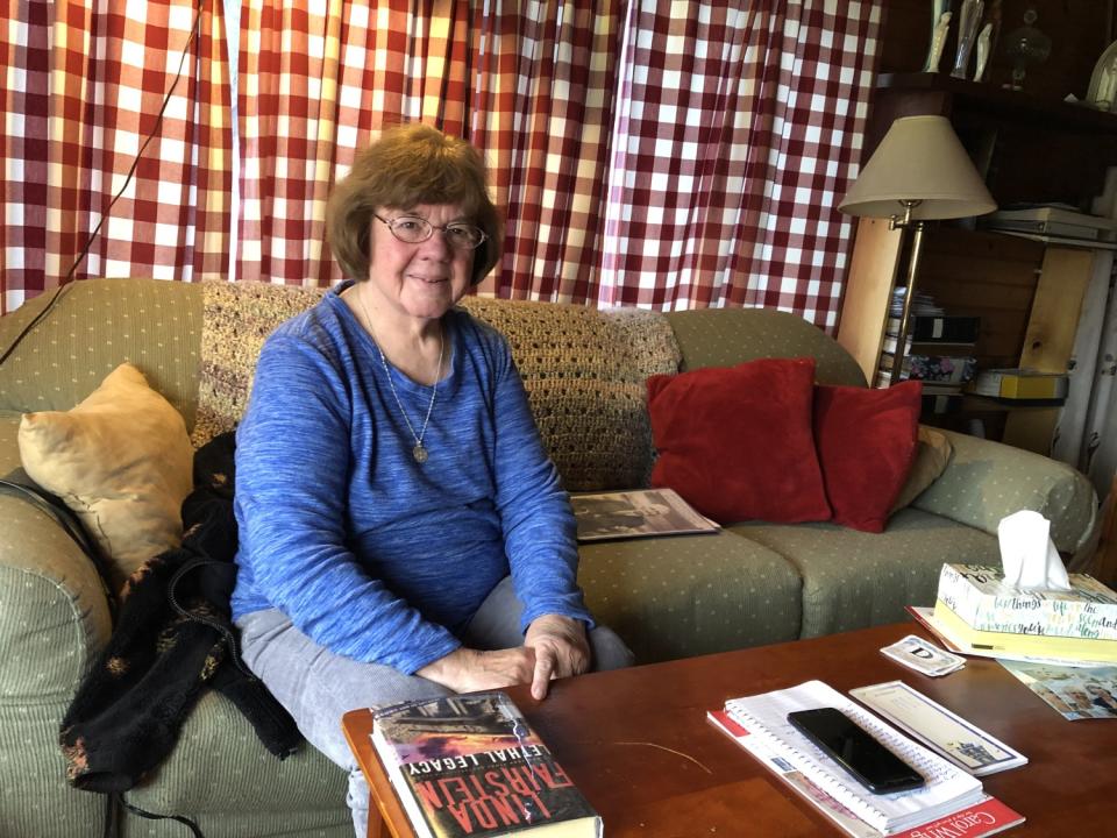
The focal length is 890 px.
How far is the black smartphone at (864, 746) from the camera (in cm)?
96.0
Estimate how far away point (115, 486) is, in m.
1.360
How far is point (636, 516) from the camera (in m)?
1.971
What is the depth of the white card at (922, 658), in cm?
126.7
